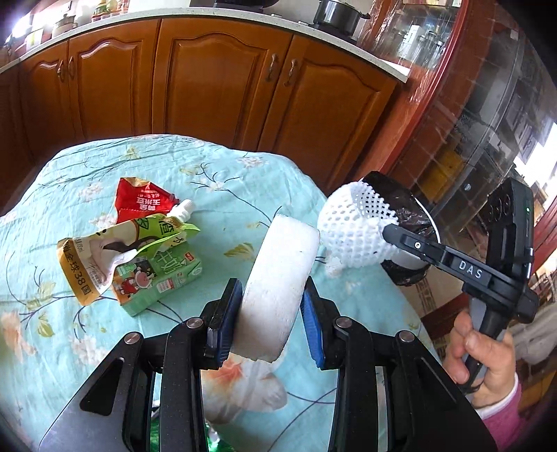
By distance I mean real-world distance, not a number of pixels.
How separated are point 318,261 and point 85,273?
234mm

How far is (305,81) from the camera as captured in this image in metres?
0.63

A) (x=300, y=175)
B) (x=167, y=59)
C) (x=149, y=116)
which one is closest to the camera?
(x=300, y=175)

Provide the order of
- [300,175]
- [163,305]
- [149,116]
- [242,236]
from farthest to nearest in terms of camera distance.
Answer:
1. [149,116]
2. [300,175]
3. [242,236]
4. [163,305]

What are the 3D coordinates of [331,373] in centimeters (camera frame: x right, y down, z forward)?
(6.1, 13.8, 16.5)

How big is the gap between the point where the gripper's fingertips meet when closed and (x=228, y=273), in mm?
93

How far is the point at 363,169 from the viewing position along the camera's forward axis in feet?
3.10

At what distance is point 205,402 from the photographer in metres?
0.13

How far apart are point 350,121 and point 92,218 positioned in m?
0.90

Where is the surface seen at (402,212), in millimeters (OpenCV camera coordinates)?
(300, -35, 410)

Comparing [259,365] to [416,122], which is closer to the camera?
[259,365]

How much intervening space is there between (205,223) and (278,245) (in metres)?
0.16

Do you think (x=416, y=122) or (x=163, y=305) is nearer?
(x=163, y=305)

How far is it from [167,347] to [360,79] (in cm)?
90.1

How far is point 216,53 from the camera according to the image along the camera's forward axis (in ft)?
1.74

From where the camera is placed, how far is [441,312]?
1.404ft

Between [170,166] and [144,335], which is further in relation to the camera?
[170,166]

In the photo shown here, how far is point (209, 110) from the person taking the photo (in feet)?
2.30

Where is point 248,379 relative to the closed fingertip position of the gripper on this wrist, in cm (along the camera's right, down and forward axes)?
(-1.6, 9.4, 2.1)

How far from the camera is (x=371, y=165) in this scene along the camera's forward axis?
0.88 meters

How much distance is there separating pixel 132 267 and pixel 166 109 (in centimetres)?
75.5

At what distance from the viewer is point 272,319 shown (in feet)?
0.31

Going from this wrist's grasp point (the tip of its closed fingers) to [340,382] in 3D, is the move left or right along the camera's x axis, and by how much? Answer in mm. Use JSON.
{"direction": "right", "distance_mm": 25}

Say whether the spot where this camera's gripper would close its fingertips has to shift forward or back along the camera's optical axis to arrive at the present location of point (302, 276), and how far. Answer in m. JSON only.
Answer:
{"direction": "back", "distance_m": 0.025}

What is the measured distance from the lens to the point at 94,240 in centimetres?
11.7

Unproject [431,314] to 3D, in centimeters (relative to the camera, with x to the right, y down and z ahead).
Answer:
(48.6, 25.6, 46.5)

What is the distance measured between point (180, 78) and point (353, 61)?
24.45 inches
